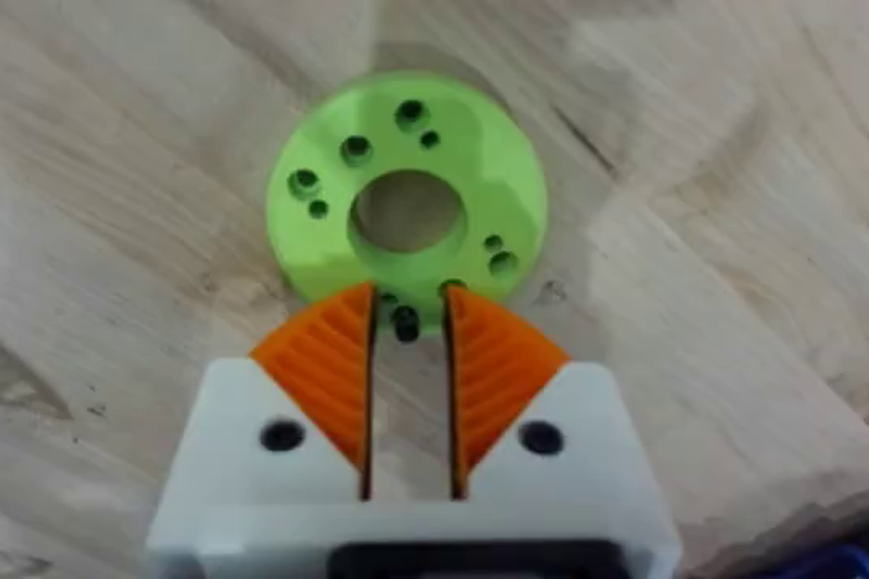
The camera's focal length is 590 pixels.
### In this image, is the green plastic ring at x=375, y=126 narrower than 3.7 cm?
no

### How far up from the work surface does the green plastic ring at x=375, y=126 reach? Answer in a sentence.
As it sits, the green plastic ring at x=375, y=126 is 2.1 cm tall.

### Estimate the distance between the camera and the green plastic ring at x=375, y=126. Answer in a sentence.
The distance from the camera to the green plastic ring at x=375, y=126 is 17.2 cm.

